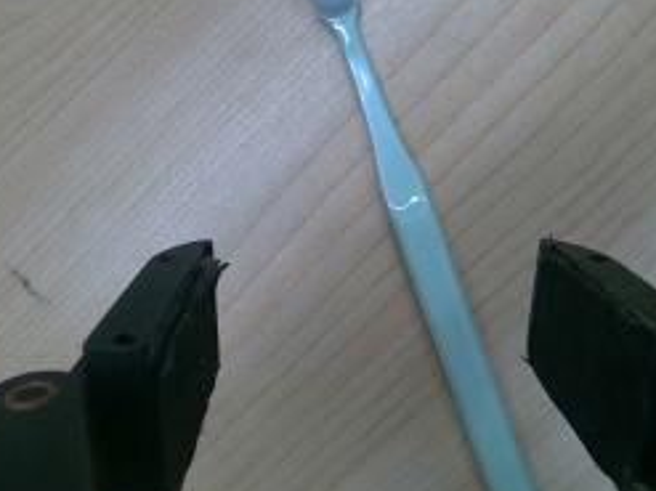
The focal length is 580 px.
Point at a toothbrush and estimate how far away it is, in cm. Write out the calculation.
Location: (415, 218)
Opposite edges: (397, 238), (439, 223)
Size in the image = √((439 - 397)² + (238 - 223)²) = 45 px
Real size ≈ 1.2 cm
Depth = focal length × real size / size in the image = 580 × 1.2 / 45 = 15.5 cm
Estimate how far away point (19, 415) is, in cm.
6.5
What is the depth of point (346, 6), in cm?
15.3
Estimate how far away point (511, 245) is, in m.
0.164
